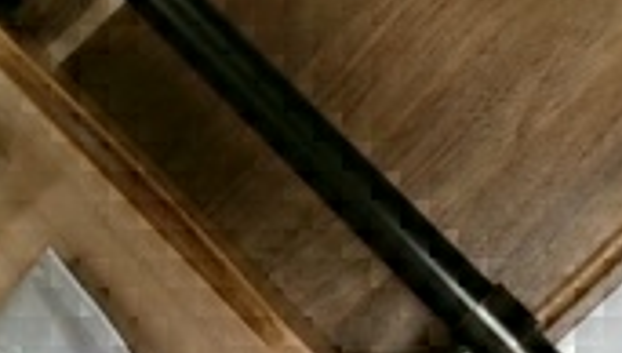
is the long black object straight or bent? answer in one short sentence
it looks straight.
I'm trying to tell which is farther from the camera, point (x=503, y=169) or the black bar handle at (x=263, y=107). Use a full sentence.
Measured from the camera, the farther of point (x=503, y=169) and the black bar handle at (x=263, y=107) is point (x=503, y=169).
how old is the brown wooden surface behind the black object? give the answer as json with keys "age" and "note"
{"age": null, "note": "can't tell from the photo"}
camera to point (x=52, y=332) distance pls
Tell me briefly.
The camera sees point (x=52, y=332) at a depth of 42.2 cm.
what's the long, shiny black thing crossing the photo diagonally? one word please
bar
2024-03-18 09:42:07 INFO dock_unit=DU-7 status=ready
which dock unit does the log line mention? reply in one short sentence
the log line mentions dock unit DU-7.
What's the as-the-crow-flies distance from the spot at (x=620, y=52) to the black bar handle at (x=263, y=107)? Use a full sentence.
The distance from the spot at (x=620, y=52) to the black bar handle at (x=263, y=107) is 15.6 cm.
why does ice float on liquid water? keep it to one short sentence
ice floats because it's less dense than liquid water.
